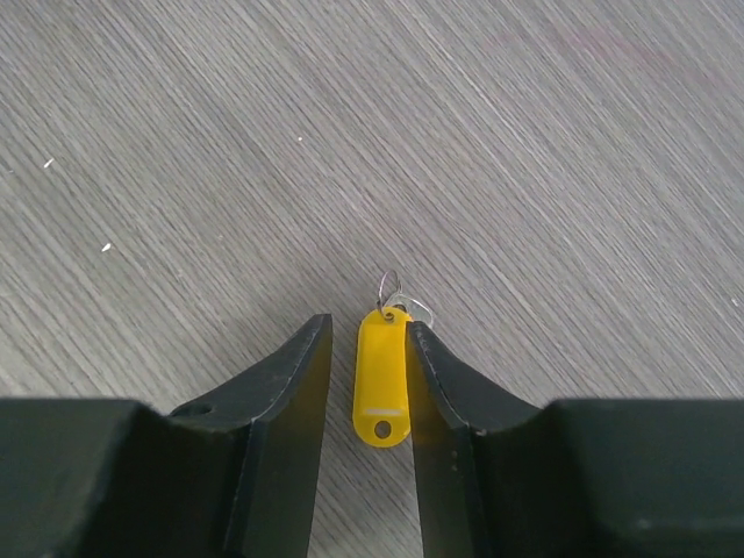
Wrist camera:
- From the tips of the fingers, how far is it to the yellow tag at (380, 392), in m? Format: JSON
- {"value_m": 0.021}
